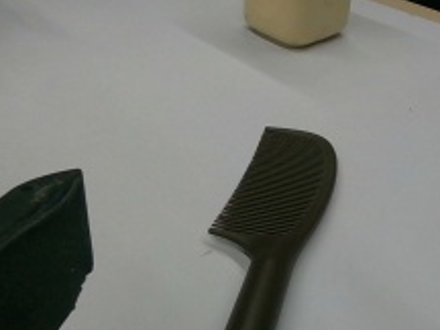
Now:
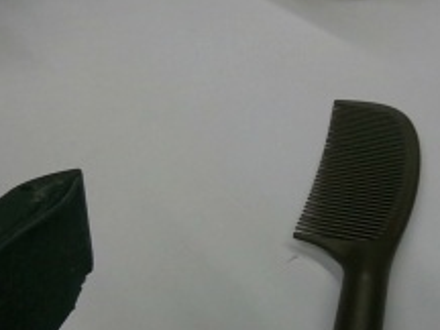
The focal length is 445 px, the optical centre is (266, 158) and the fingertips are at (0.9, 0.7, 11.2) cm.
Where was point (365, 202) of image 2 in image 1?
[279, 205]
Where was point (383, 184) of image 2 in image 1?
[299, 191]
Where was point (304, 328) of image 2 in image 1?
[207, 313]
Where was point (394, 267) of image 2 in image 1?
[300, 260]
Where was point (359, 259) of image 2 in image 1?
[265, 250]
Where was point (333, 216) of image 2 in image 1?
[247, 216]
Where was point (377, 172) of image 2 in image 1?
[294, 182]
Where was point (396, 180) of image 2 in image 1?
[311, 188]
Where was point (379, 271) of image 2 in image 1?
[283, 260]
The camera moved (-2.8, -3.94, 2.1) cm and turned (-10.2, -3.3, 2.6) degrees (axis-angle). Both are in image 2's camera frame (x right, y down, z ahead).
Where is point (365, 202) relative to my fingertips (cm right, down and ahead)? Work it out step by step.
Same point in image 1: (279, 205)
Lens distortion: small
With the camera's turn undone = (279, 205) rotated by (10.2, 3.3, -2.6) degrees = (305, 124)
Shift in y = 124 - 202 = -78 px
Pixels from centre = 124 - 158 = -34 px
Depth = (focal length · move down - pixels from centre · move ahead) / shift = (445 · (-3.94) - (-34) · 2.1) / (-78) = (-1753.3 - (-71.4)) / (-78) = -1681.9 / (-78) = 21.6 cm
Right of the camera = (x - centre x) · depth / focal length = (365 - 266) · 21.6 / 445 = 4.8 cm
Down from the camera = (y - centre y) · depth / focal length = (202 - 158) · 21.6 / 445 = 2.1 cm
Offset = (right, down, depth) - fingertips = (4.8, 2.1, 21.6) - (0.9, 0.7, 11.2) = (3.9, 1.4, 10.4) cm
Between the fingers? no
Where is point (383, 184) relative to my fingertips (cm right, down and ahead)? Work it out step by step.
Same point in image 1: (299, 191)
Lens distortion: small
With the camera's turn undone = (299, 191) rotated by (10.2, 3.3, -2.6) degrees = (325, 109)
Shift in y = 109 - 184 = -75 px
Pixels from centre = 109 - 158 = -49 px
Depth = (focal length · move down - pixels from centre · move ahead) / shift = (445 · (-3.94) - (-49) · 2.1) / (-75) = (-1753.3 - (-102.9)) / (-75) = -1650.4 / (-75) = 22.0 cm
Right of the camera = (x - centre x) · depth / focal length = (383 - 266) · 22.0 / 445 = 5.8 cm
Down from the camera = (y - centre y) · depth / focal length = (184 - 158) · 22.0 / 445 = 1.3 cm
Offset = (right, down, depth) - fingertips = (5.8, 1.3, 22.0) - (0.9, 0.7, 11.2) = (4.9, 0.6, 10.8) cm
Between the fingers? no
